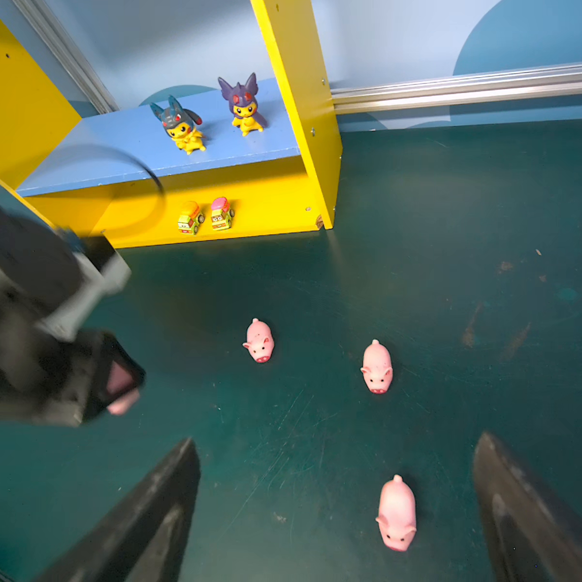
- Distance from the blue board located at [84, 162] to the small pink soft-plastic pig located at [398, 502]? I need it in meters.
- About 0.629 meters
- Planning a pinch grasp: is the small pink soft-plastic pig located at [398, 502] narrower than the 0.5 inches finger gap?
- No
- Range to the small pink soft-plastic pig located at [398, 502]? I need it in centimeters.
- About 28.3 centimeters
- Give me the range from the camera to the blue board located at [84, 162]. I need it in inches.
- About 20.9 inches
